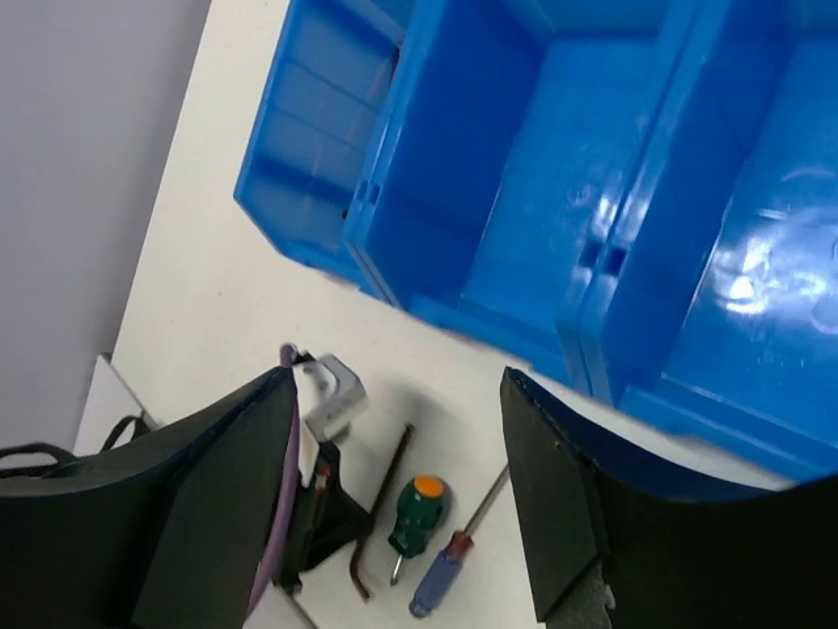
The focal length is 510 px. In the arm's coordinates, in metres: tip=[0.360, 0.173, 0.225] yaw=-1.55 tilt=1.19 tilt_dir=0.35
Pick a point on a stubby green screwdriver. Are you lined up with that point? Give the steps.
Stubby green screwdriver: at (423, 498)
Where the gripper would land, going straight down: (590, 397)
Gap right in the picture: about -0.135 m
Gap up in the picture: about -0.067 m
Picture right, in the arm's axes = (cos(yaw), sin(yaw)) = (cos(-1.55), sin(-1.55)) = (0.021, -1.000)
Picture up, in the arm's axes = (-sin(yaw), cos(yaw)) = (1.000, 0.021)
Move = gap right * picture right + gap up * picture up = -0.135 * (0.021, -1.000) + (-0.067) * (1.000, 0.021) = (-0.070, 0.134) m
Goal = tip + move = (0.360, 0.173) + (-0.070, 0.134) = (0.290, 0.307) m
Distance to move = sqrt((-0.070)^2 + 0.134^2) = 0.151 m
Lined up (within 0.02 m)? 0.151 >= 0.02, so no
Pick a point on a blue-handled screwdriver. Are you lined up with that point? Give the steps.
Blue-handled screwdriver: at (447, 566)
Where the gripper would land, going straight down: (590, 397)
Gap right in the picture: about -0.130 m
Gap up in the picture: about -0.116 m
Picture right, in the arm's axes = (cos(yaw), sin(yaw)) = (cos(-1.55), sin(-1.55)) = (0.021, -1.000)
Picture up, in the arm's axes = (-sin(yaw), cos(yaw)) = (1.000, 0.021)
Move = gap right * picture right + gap up * picture up = -0.130 * (0.021, -1.000) + (-0.116) * (1.000, 0.021) = (-0.119, 0.128) m
Goal = tip + move = (0.360, 0.173) + (-0.119, 0.128) = (0.241, 0.301) m
Distance to move = sqrt((-0.119)^2 + 0.128^2) = 0.175 m
Lined up (within 0.02 m)? 0.175 >= 0.02, so no
